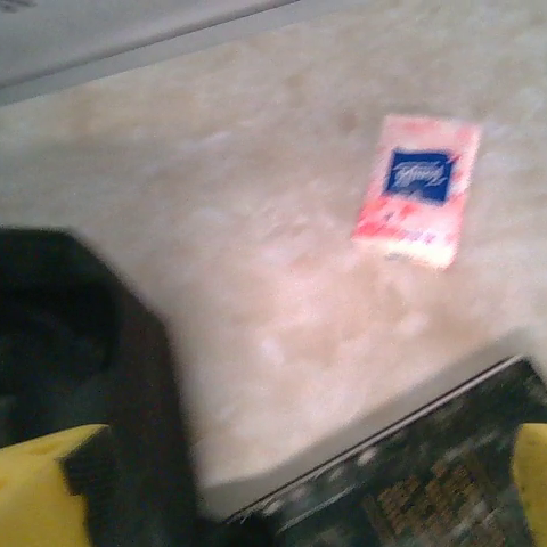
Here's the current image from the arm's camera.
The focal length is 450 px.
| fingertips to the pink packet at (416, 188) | 5 centimeters to the right / 1 centimeter up / 16 centimeters forward |
